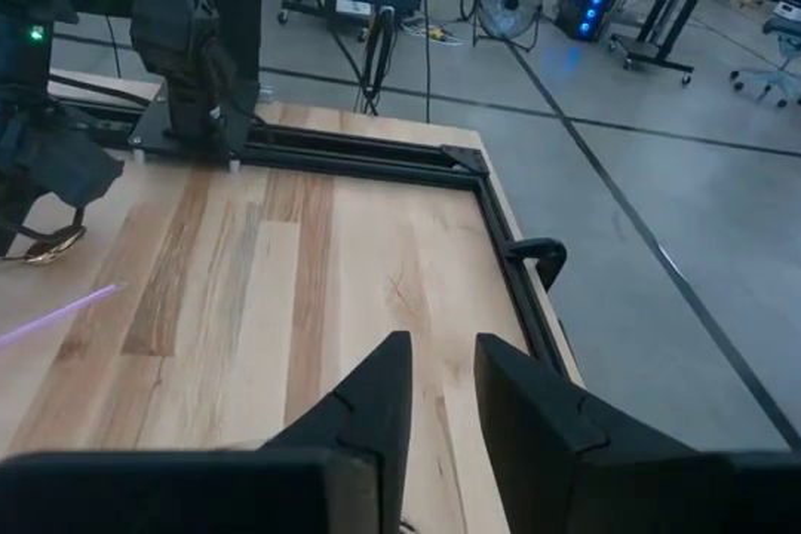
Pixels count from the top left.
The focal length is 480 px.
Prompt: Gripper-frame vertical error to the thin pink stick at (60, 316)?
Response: Down: 0.119 m.

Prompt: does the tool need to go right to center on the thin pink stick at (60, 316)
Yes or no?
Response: No.

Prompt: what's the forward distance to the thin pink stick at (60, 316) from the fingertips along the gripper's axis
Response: 0.261 m.

